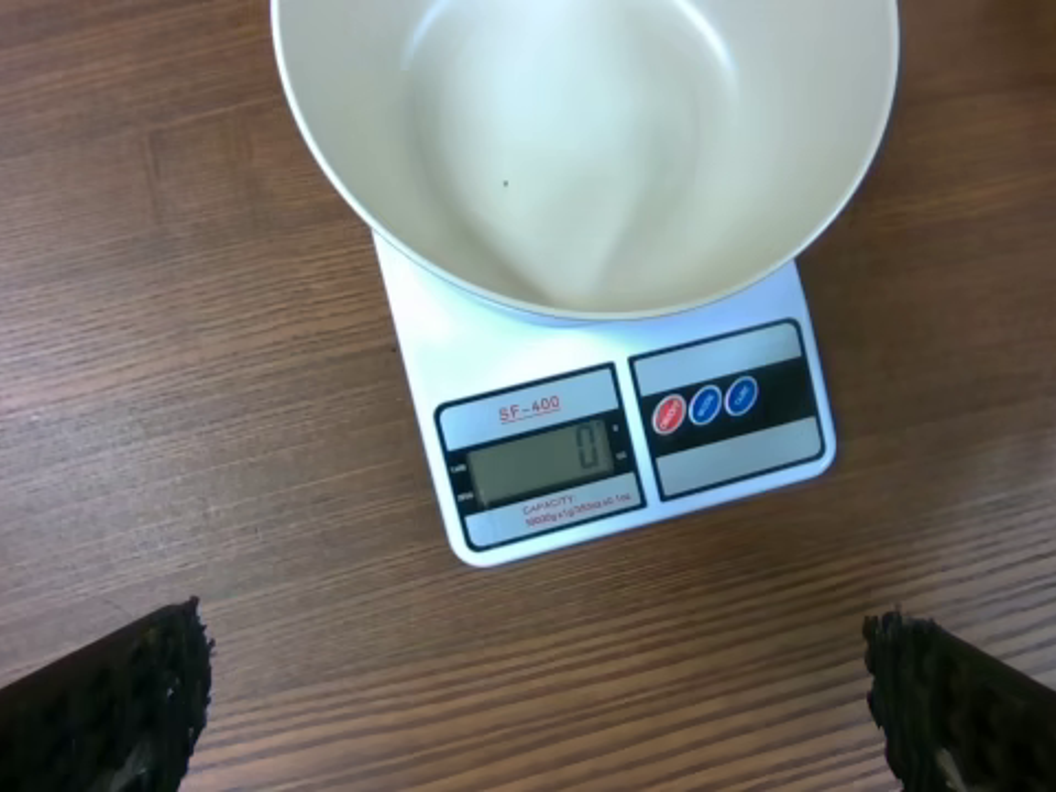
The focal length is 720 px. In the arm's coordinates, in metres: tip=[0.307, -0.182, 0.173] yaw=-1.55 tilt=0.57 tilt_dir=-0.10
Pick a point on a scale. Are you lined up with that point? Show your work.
Scale: at (606, 427)
Spot straight below the gripper: (517, 537)
Error right in the picture: about 0.032 m
Error up in the picture: about 0.040 m
Picture right, in the arm's axes = (cos(yaw), sin(yaw)) = (cos(-1.55), sin(-1.55)) = (0.021, -1.000)
Picture up, in the arm's axes = (-sin(yaw), cos(yaw)) = (1.000, 0.021)
Move = error right * picture right + error up * picture up = 0.032 * (0.021, -1.000) + 0.040 * (1.000, 0.021) = (0.041, -0.031) m
New position = tip + move = (0.307, -0.182) + (0.041, -0.031) = (0.348, -0.213) m
Length of the move = sqrt(0.041^2 + (-0.031)^2) = 0.051 m
Lined up (within 0.02 m)? 0.051 >= 0.02, so no
